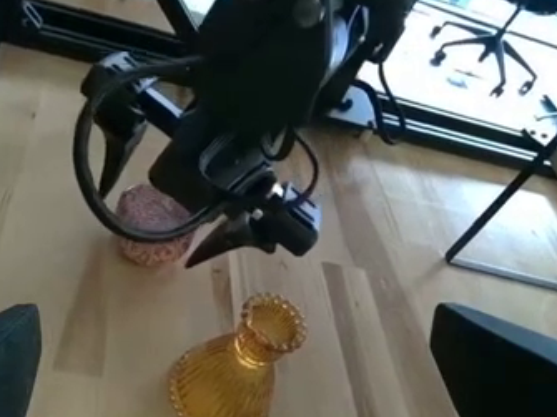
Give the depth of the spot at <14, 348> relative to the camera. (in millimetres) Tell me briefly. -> The range from the camera to the spot at <14, 348> is 85 millimetres.
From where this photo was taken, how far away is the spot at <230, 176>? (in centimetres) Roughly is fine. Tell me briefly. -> The spot at <230, 176> sits 29 centimetres from the camera.
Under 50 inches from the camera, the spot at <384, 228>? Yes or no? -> Yes
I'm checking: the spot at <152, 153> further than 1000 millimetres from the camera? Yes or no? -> No
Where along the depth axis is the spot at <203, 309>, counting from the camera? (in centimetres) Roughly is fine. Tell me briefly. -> From the lens, the spot at <203, 309> is about 40 centimetres away.
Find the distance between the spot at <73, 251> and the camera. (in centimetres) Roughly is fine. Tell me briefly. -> Looking through the camera, the spot at <73, 251> is about 38 centimetres away.
